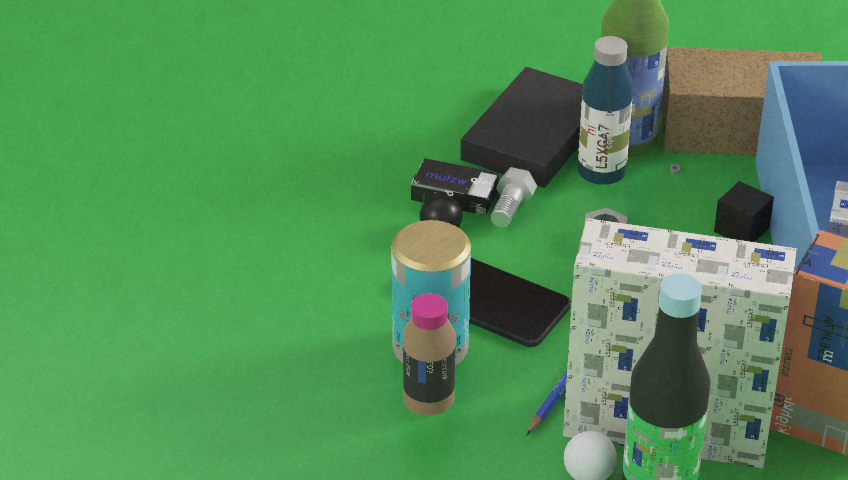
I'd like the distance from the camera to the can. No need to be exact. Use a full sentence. The can lies at roughly 5 feet from the camera.
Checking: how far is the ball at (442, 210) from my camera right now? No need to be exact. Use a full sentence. The ball at (442, 210) has a depth from the camera of 6 feet.
